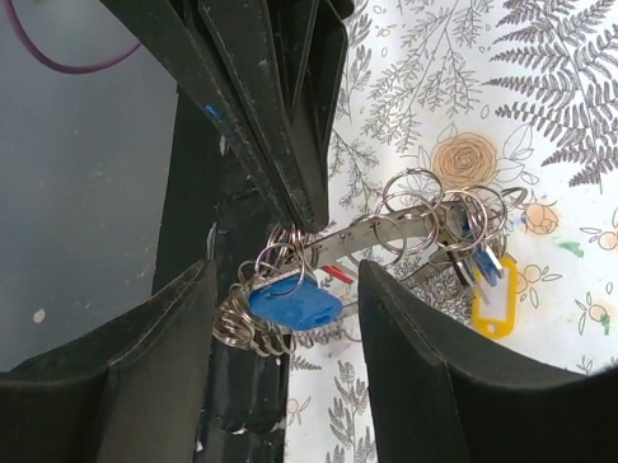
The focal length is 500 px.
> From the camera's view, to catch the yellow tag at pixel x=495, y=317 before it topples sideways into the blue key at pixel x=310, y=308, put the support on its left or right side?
Left.
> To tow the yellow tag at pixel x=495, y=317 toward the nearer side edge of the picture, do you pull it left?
No.
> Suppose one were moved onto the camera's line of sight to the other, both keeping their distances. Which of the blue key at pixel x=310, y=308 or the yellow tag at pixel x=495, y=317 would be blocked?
The yellow tag.
